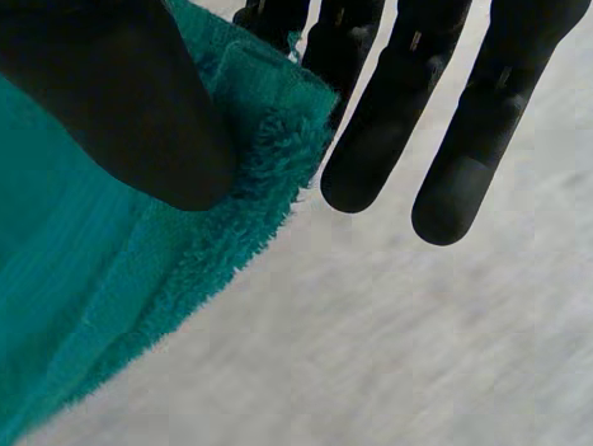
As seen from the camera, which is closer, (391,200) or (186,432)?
(186,432)

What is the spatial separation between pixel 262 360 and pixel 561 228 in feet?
1.287

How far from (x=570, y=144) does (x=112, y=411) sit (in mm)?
614

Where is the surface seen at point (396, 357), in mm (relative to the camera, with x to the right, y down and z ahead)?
(108, 145, 540)

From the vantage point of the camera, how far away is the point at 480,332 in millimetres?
562

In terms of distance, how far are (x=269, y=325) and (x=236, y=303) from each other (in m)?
0.042

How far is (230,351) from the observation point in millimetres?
504

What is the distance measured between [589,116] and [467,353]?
35.2 centimetres

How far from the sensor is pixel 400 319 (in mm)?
550

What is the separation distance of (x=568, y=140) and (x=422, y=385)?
0.361 metres

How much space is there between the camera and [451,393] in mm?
541

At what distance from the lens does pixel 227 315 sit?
512 millimetres

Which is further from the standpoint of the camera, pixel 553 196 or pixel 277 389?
pixel 553 196

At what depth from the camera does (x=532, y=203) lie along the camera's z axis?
1.996 feet

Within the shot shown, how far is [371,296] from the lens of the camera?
55.0cm

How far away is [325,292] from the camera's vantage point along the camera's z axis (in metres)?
0.541

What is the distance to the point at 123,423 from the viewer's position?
1.545 feet

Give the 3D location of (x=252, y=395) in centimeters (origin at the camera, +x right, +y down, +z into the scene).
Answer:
(-4.5, 17.4, 50.0)

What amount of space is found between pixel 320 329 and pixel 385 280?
92 mm

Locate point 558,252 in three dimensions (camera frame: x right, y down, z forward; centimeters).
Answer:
(31.2, 3.5, 59.9)
